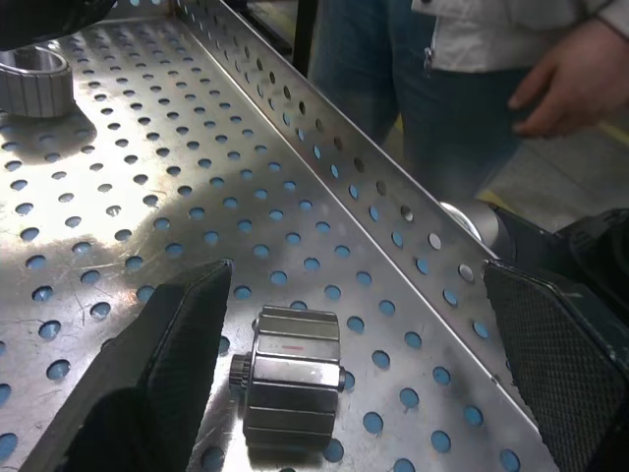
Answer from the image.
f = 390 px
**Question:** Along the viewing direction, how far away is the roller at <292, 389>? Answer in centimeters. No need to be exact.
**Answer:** 10cm.

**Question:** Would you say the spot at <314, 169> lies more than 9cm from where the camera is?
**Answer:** Yes.

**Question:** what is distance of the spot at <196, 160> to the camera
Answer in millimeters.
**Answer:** 186mm.

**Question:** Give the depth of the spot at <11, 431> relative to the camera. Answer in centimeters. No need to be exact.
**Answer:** 10cm.

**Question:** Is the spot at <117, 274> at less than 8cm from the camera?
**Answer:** No.

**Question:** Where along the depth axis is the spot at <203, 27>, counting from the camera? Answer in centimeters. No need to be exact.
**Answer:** 26cm.

